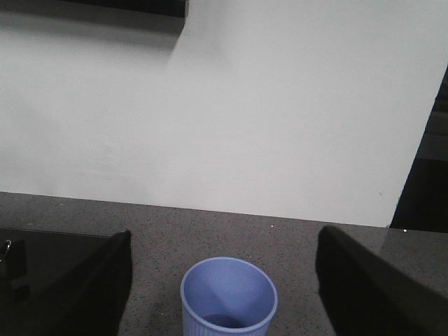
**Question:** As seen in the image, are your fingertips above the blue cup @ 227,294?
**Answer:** yes

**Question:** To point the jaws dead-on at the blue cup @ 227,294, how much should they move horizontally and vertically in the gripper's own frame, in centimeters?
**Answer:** right 0.3, down 16.9

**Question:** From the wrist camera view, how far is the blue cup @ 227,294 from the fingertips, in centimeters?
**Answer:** 23.9

